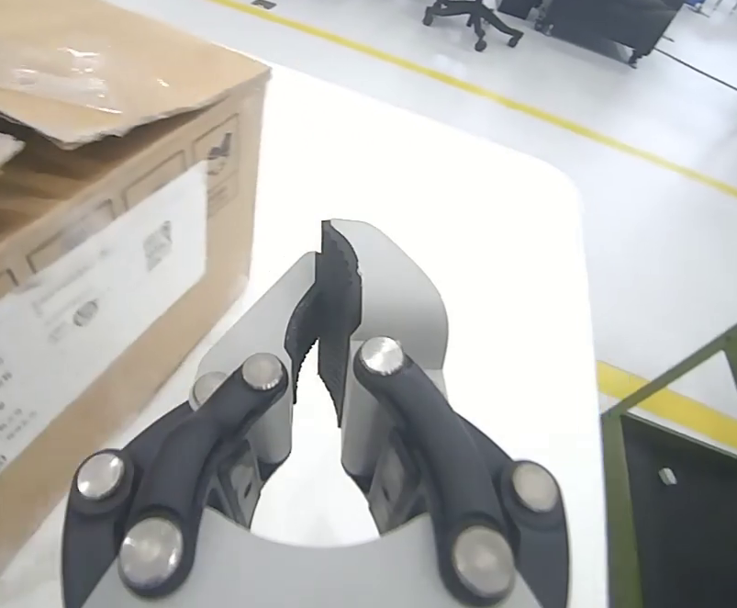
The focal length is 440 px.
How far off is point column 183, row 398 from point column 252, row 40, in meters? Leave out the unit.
2.11

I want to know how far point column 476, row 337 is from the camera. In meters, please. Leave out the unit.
0.35

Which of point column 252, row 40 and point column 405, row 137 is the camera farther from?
point column 252, row 40

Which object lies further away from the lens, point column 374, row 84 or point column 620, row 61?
point column 620, row 61

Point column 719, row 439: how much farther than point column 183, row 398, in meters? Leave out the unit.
0.96

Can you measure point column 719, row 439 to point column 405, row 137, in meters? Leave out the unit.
1.26

